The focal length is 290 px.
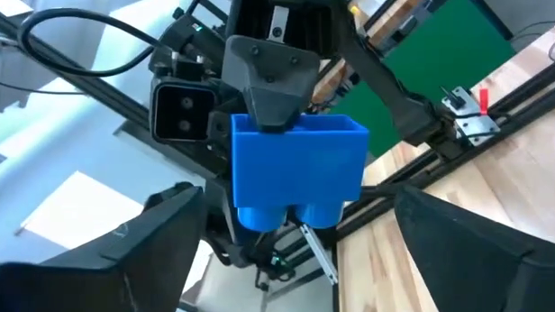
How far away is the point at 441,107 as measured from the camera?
54.3 centimetres

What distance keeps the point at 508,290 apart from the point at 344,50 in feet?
1.680

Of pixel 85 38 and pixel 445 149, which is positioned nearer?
pixel 445 149

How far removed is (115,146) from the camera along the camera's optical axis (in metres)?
3.632

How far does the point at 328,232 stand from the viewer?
0.765 metres

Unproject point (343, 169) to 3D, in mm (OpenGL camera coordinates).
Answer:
(31, -7, -139)

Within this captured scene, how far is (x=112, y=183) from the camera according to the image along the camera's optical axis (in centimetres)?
340.0

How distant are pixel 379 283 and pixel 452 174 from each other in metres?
0.261

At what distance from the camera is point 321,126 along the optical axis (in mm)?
160

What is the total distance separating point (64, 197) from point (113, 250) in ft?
12.463

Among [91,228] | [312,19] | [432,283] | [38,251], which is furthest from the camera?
[91,228]

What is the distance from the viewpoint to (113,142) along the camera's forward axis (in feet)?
11.956

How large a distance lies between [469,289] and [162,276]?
78 millimetres

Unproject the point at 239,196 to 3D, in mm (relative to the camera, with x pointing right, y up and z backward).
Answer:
(-18, -19, -139)

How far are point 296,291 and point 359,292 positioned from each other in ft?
5.456

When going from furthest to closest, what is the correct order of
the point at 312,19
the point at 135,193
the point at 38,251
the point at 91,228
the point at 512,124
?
1. the point at 135,193
2. the point at 91,228
3. the point at 38,251
4. the point at 512,124
5. the point at 312,19

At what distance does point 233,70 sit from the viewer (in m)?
0.173

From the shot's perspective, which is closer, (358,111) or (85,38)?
(358,111)

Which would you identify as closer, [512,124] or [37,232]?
[512,124]

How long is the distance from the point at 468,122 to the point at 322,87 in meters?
1.126

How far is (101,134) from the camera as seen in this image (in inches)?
142.00

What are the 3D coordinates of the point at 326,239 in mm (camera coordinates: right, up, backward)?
(128, -215, -761)

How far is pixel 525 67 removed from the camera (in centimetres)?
57.1
